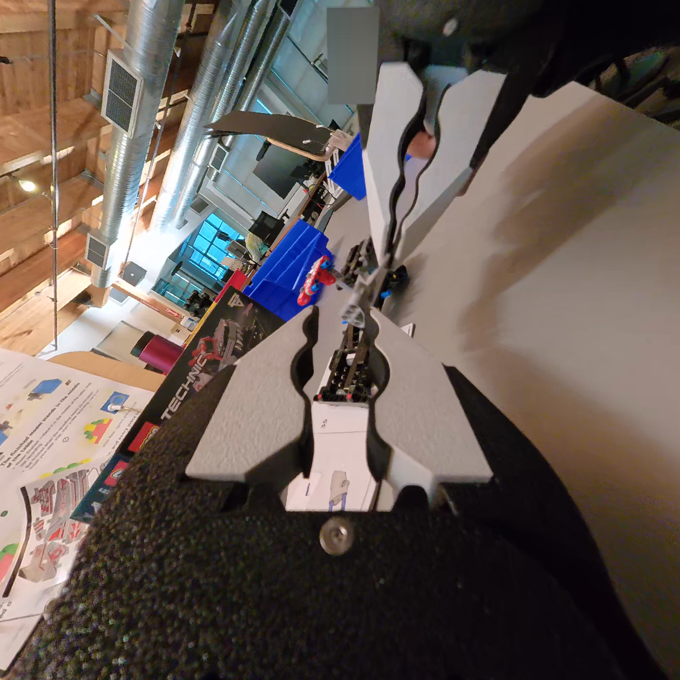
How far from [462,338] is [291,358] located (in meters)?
0.14

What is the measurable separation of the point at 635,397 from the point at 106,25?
4.36 meters

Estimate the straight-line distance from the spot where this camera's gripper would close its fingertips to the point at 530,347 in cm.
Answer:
10.7

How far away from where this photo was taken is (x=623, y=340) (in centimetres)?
12.5

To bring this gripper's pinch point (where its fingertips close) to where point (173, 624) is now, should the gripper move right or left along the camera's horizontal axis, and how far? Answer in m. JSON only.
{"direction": "left", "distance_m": 0.024}

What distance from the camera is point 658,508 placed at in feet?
0.30

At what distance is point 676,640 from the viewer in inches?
3.07

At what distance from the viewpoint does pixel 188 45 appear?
13.857ft

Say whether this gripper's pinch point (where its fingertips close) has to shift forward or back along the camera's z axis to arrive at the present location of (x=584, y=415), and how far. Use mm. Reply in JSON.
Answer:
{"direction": "back", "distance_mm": 31}

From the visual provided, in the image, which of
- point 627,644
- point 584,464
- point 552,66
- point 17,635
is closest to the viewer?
point 627,644

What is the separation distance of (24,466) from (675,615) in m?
0.56

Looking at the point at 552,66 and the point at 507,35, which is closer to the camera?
the point at 507,35

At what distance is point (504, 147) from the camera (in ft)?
1.00

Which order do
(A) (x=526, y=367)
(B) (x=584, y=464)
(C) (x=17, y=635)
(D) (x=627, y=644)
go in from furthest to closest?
(C) (x=17, y=635), (A) (x=526, y=367), (B) (x=584, y=464), (D) (x=627, y=644)

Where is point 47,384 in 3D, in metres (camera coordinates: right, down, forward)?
(-0.424, 0.064, 0.414)

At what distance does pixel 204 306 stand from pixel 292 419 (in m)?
2.65

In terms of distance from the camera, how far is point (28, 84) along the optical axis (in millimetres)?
2895

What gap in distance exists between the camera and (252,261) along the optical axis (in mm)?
4805

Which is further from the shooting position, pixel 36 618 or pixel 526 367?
pixel 36 618

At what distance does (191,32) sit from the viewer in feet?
13.36

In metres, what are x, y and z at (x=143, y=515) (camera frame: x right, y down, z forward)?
(-0.039, 0.034, 0.056)

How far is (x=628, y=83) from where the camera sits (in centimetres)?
124.1

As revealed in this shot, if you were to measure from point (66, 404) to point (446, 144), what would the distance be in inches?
21.49

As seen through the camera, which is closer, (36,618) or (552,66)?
(552,66)

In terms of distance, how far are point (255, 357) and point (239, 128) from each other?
129.4cm

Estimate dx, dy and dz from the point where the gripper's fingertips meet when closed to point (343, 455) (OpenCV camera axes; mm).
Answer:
(3, 107, 75)

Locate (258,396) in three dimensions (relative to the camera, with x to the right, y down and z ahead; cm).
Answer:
(-2.4, 1.7, 8.3)
